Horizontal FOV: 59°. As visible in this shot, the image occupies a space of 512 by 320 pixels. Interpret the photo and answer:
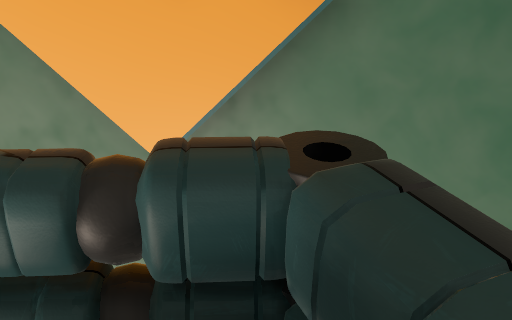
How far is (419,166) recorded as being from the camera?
0.332 meters

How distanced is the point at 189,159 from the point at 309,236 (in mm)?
28

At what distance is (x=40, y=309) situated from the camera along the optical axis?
94 mm

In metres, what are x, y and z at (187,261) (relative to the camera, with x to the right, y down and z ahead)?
(-0.013, 0.019, 0.086)

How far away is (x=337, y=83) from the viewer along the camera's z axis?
12.12 inches

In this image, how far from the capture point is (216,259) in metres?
0.086

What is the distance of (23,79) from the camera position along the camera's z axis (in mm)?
317

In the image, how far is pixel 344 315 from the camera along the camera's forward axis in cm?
6.8

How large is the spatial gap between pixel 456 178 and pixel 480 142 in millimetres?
31

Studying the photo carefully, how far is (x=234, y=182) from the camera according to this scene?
3.23 inches

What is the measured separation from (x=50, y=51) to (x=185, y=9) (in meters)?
0.082

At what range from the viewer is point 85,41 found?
25.2cm

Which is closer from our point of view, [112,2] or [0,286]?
[0,286]

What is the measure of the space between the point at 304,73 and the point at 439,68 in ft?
0.293

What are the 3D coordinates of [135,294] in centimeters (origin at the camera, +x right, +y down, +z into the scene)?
(-2.6, 2.9, 9.8)

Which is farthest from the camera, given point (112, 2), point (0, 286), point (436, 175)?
point (436, 175)

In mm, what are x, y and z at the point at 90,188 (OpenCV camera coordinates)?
(-31, 5, 85)

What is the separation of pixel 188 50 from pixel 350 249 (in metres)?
0.207

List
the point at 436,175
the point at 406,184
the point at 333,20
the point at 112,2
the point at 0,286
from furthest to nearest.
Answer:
the point at 436,175 → the point at 333,20 → the point at 112,2 → the point at 0,286 → the point at 406,184

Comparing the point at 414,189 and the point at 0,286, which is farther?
the point at 0,286

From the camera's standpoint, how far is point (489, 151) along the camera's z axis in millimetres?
324

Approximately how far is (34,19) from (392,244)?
9.83 inches

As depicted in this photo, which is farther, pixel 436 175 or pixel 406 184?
pixel 436 175
